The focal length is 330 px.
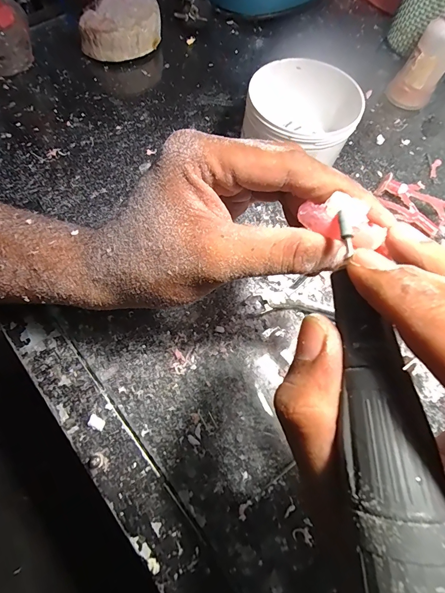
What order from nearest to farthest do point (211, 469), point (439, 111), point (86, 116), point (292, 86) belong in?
point (211, 469)
point (292, 86)
point (86, 116)
point (439, 111)

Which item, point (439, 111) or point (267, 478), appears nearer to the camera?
point (267, 478)

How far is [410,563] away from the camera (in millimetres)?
92

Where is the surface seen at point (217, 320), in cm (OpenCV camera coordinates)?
(-0.5, 1.5, 24.6)

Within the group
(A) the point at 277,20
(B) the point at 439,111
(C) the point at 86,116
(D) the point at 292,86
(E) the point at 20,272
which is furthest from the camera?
(A) the point at 277,20

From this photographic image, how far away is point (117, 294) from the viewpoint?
16.5 cm

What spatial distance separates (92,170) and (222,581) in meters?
0.307

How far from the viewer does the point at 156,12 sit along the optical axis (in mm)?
316

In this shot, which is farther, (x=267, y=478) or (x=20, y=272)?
(x=267, y=478)

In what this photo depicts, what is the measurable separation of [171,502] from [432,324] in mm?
185

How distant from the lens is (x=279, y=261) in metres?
0.137

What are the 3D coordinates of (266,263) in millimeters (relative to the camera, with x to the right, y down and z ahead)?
(17, -15, 138)

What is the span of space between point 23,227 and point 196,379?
14.6 cm

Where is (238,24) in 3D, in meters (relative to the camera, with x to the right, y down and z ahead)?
(0.020, -0.340, 0.373)

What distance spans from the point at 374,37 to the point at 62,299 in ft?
1.567

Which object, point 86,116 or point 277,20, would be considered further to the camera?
point 277,20

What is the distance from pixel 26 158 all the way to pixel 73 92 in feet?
0.334

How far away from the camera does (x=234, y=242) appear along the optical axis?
0.451ft

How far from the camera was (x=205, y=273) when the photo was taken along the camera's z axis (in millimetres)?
141

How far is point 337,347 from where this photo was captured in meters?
0.113

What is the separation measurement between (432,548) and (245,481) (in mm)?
138

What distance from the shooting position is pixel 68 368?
0.745 ft

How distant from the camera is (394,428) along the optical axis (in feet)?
0.332
